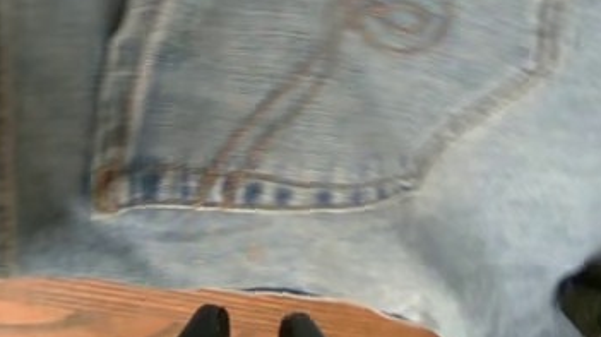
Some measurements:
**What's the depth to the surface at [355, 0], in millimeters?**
174

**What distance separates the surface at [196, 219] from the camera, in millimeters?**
196

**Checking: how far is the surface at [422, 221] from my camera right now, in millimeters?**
230

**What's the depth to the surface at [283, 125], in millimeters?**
189

